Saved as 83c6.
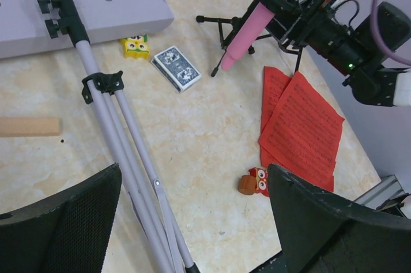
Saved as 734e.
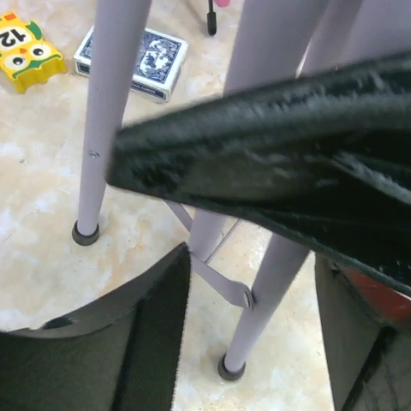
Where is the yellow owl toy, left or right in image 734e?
Left.
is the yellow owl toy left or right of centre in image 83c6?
Left.
